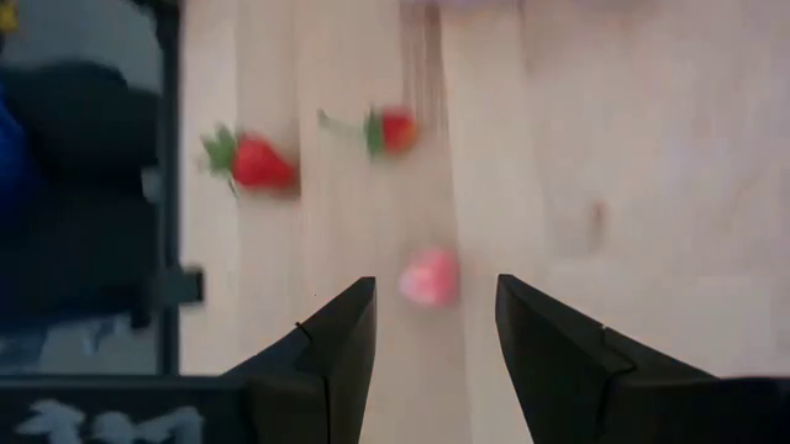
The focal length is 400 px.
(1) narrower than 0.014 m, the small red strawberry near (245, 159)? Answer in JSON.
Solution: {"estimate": false}
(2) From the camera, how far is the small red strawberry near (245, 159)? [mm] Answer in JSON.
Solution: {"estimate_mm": 227}
